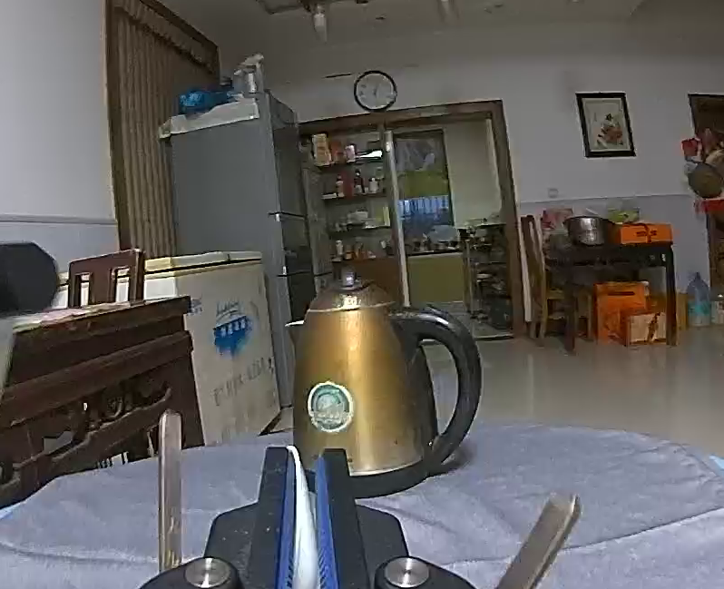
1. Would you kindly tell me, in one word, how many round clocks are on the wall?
One
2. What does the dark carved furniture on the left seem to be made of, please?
Dark wood
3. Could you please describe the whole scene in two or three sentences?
A gold-coloured kettle with a black handle stands on a grey-blue cloth in front of a gripper. Behind it is a home interior with a tall refrigerator, a white chest-style appliance and a doorway leading to shelves. On the right, a dark table holds a pot, with orange boxes on and beneath it.
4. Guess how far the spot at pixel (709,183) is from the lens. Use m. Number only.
4.16
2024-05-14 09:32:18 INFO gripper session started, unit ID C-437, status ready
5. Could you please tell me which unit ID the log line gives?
The unit ID in the log line is C-437.
